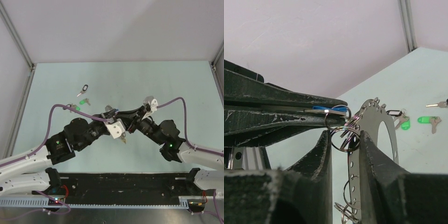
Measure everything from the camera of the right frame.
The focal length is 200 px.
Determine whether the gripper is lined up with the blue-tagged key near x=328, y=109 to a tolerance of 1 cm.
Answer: no
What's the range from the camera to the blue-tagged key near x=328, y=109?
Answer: 12.9 cm
